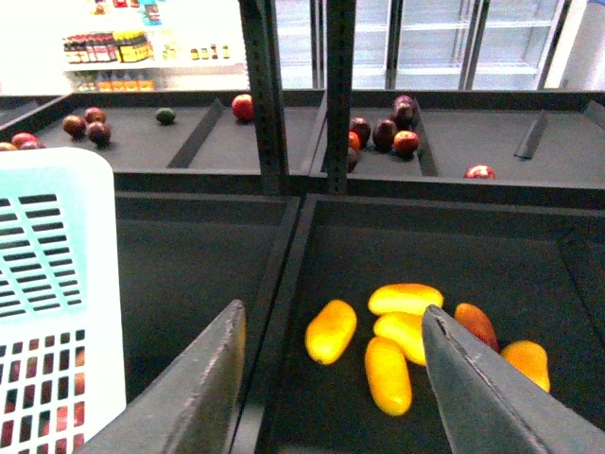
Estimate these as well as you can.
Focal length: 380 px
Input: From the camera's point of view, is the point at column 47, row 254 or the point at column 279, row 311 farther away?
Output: the point at column 279, row 311
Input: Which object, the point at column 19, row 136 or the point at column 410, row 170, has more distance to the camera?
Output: the point at column 19, row 136
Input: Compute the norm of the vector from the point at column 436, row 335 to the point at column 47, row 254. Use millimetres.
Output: 362 mm
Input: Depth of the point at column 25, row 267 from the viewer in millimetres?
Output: 343 mm
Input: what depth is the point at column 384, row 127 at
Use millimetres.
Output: 1164 mm
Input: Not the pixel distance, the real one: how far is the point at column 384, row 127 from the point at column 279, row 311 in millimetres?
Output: 778 mm
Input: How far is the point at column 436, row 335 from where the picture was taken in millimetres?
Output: 89 mm
